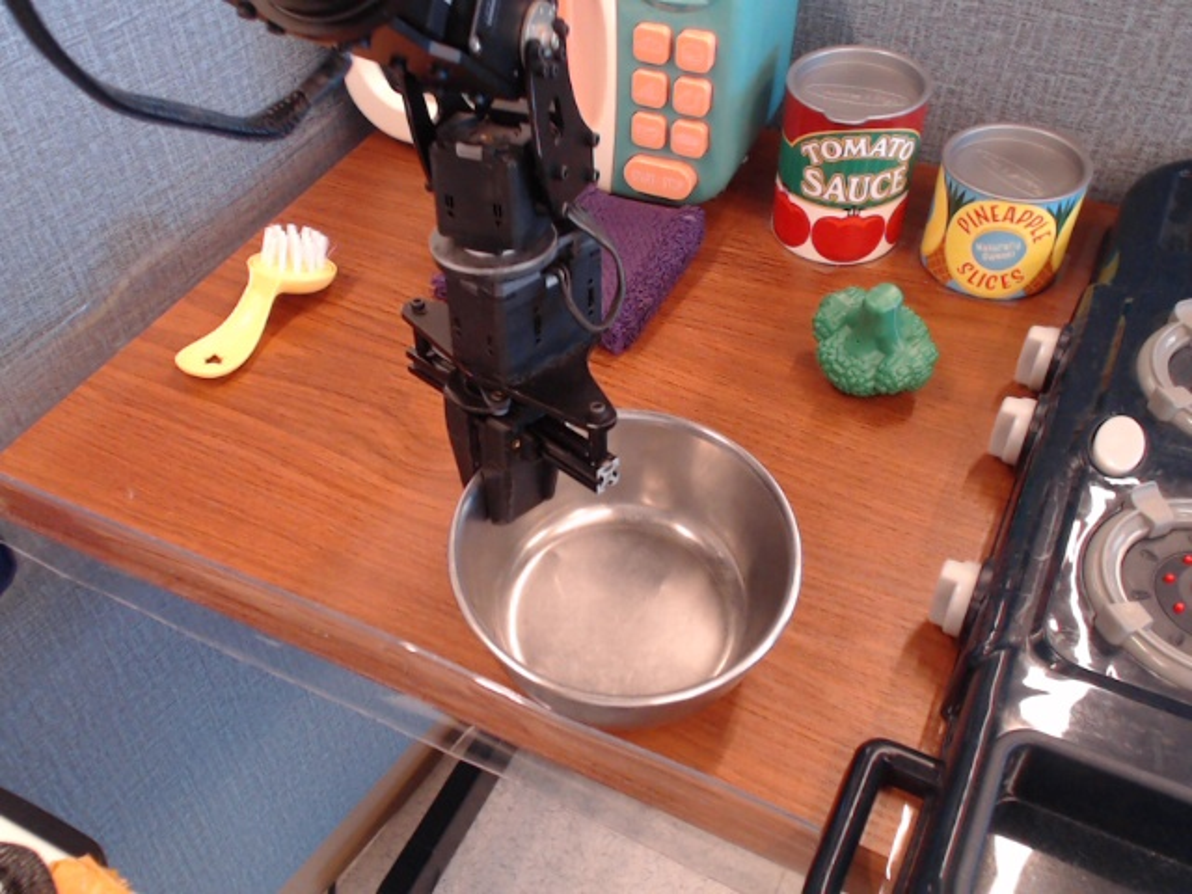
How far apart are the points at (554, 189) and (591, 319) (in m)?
0.060
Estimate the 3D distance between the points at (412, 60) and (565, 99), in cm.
5.8
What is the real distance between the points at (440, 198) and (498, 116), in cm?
3.1
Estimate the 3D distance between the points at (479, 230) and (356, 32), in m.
0.105
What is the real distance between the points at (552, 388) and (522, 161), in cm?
7.5
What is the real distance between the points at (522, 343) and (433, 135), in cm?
6.9
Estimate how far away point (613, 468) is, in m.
0.365
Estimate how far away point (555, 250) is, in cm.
35.0
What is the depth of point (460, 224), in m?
0.341
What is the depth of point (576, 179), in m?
0.347
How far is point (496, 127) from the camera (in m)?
0.335
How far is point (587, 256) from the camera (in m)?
0.366
